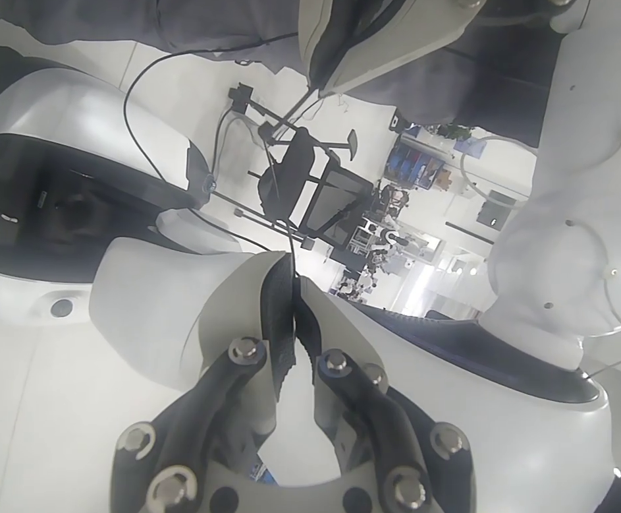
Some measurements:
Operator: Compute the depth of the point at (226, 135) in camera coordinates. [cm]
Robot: 162.7 centimetres
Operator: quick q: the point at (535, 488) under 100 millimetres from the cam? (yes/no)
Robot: No
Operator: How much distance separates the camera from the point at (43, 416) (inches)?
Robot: 47.2 inches
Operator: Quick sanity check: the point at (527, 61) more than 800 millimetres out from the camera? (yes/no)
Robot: No
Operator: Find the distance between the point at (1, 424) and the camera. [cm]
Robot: 103.7 centimetres
